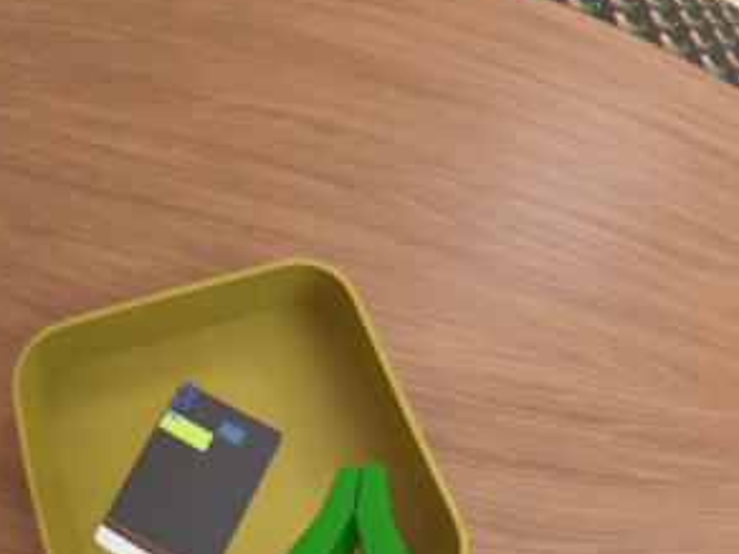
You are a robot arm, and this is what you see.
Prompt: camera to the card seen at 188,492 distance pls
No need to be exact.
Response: I'd estimate 0.21m.

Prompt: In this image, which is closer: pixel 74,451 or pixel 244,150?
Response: pixel 74,451

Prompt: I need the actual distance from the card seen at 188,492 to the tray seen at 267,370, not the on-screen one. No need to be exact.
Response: I get 0.07m.

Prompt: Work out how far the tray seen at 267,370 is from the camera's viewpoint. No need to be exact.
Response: The tray seen at 267,370 sits about 0.25m away.

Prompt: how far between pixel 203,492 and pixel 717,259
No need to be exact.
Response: I'd say 0.39m.

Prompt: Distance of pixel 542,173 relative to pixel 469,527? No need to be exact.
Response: It comes to 0.24m.

